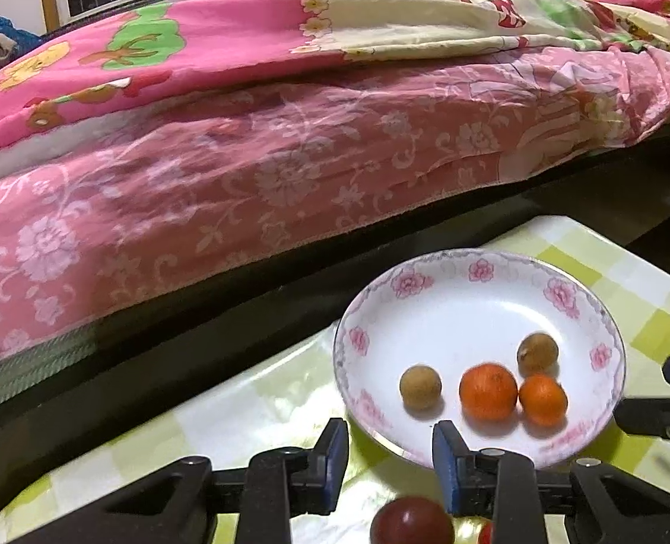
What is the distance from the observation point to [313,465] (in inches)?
4.09

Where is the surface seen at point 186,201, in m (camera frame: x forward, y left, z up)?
(0.261, 0.092, 0.045)

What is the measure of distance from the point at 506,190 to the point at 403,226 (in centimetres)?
11.1

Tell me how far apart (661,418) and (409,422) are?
0.469 feet

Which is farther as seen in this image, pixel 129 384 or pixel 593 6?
pixel 593 6

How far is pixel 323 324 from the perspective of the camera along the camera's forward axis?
12.85 inches

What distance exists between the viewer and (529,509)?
0.220ft

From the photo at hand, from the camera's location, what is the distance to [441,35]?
348 millimetres

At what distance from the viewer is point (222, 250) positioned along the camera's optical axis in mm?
280

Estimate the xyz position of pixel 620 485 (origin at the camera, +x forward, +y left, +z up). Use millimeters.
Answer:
(71, -60, -44)

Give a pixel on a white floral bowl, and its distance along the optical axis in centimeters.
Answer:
[565, 295], 27.9 centimeters

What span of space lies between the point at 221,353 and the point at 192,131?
150 millimetres

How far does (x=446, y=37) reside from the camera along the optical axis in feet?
1.148

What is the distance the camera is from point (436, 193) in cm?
33.6

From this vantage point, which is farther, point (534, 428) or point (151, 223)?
point (151, 223)

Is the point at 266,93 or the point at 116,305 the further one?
the point at 266,93

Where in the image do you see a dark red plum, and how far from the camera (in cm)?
[412, 525], 16.9 cm

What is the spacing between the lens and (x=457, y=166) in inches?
13.41

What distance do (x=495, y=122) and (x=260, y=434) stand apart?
0.990 ft
